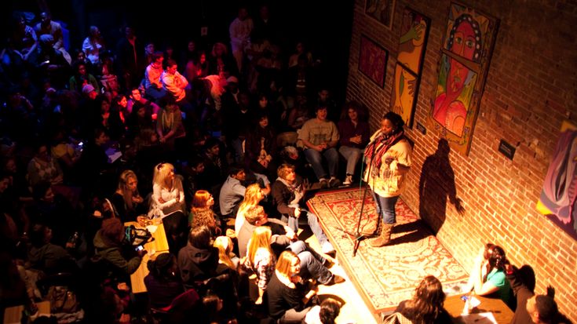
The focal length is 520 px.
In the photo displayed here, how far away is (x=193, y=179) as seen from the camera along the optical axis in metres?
7.24

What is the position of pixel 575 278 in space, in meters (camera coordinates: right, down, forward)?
(2.72, 1.11, 4.91)

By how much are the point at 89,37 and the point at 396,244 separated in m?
6.95

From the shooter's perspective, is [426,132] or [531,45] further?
[426,132]

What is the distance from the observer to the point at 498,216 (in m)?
5.72

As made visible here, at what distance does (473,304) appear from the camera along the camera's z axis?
5262 mm

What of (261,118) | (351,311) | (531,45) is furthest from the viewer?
(261,118)

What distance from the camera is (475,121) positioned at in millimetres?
5863

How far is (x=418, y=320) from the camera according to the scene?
15.9 feet

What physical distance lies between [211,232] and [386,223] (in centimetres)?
218

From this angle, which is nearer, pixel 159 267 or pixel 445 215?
pixel 159 267

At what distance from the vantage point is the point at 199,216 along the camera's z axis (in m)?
6.24

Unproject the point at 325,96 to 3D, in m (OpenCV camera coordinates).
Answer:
(0.60, -1.06, 8.42)

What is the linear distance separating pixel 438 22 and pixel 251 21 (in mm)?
4803

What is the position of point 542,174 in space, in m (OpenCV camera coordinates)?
(2.49, 0.12, 5.05)

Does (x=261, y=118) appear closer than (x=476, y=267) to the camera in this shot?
No

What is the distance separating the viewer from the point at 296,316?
5.50 metres

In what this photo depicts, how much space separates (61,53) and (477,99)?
7.47 metres

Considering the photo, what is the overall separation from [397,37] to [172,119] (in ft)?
12.0

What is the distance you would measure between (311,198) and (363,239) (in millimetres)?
1149

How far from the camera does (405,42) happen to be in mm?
7051

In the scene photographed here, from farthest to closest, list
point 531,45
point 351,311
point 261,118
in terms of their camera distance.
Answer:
point 261,118 → point 351,311 → point 531,45

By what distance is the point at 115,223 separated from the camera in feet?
18.5
